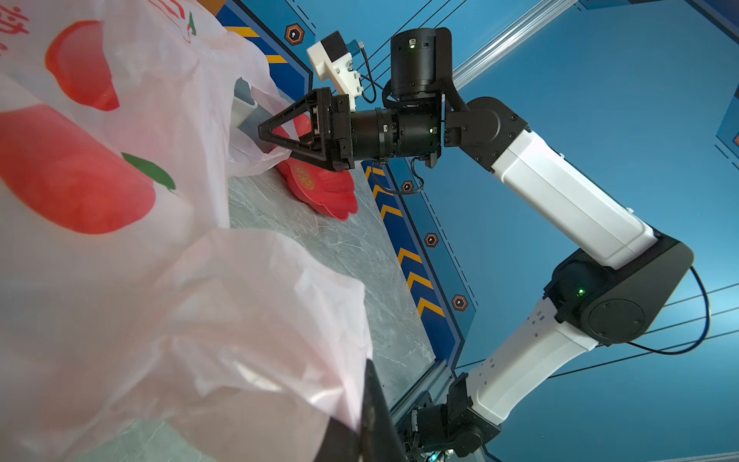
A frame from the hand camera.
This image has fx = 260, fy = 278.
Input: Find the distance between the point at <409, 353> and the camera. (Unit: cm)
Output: 60.6 cm.
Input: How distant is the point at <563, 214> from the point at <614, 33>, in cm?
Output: 73.5 cm.
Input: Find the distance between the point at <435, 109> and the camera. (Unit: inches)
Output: 12.1 in.
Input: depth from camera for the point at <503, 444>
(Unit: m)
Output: 0.669 m.
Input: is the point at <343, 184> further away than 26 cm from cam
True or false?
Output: True.
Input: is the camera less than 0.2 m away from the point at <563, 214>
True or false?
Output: False.
